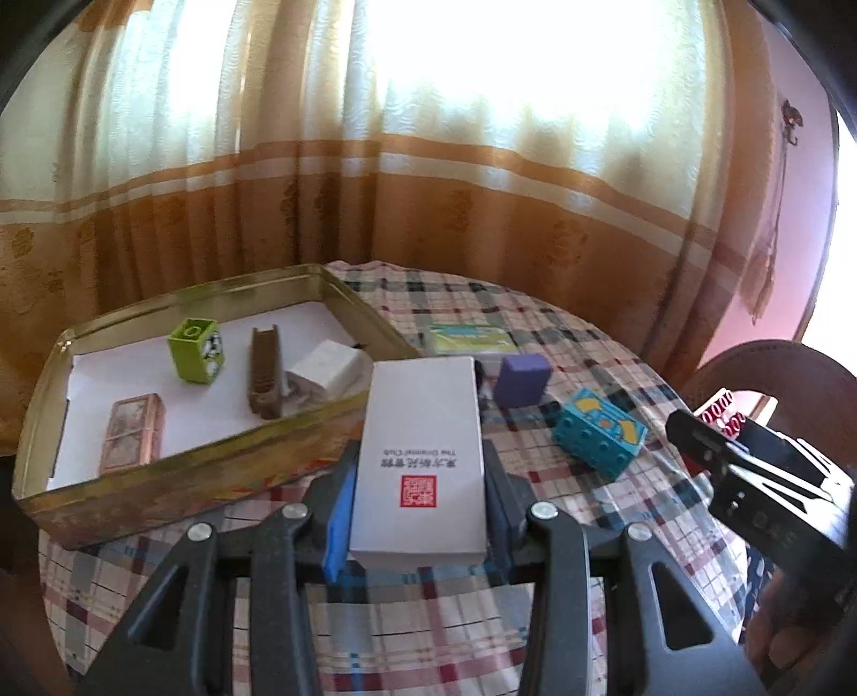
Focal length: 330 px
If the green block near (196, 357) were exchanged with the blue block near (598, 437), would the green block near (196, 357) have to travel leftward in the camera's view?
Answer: No.
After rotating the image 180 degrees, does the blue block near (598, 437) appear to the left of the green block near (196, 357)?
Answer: Yes.
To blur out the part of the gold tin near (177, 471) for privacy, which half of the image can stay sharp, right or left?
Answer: Right.
